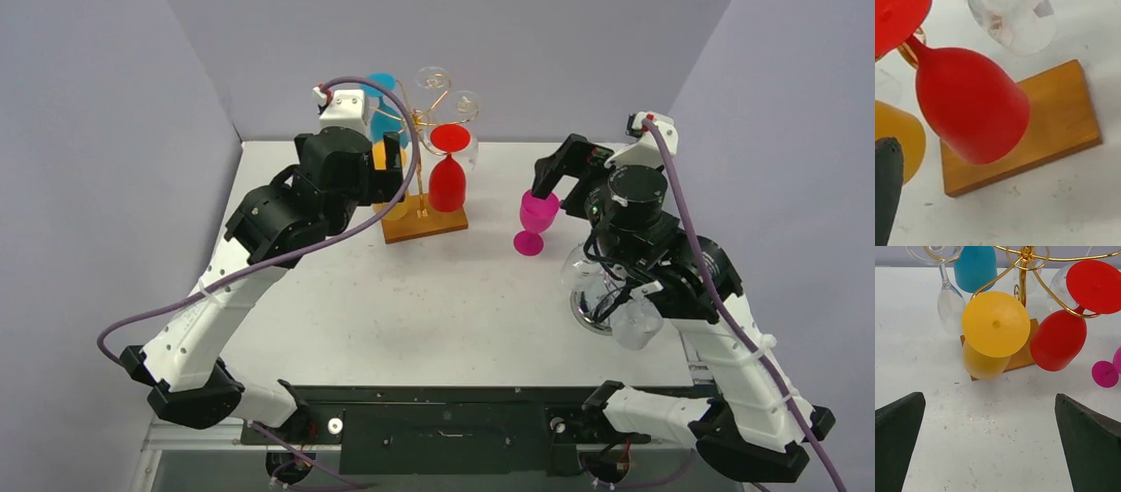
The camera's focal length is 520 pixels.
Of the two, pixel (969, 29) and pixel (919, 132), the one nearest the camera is pixel (919, 132).
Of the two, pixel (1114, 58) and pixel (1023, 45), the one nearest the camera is pixel (1023, 45).
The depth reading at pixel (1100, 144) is 24.6 inches.
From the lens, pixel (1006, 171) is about 25.7 inches away.
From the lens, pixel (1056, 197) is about 24.6 inches away.
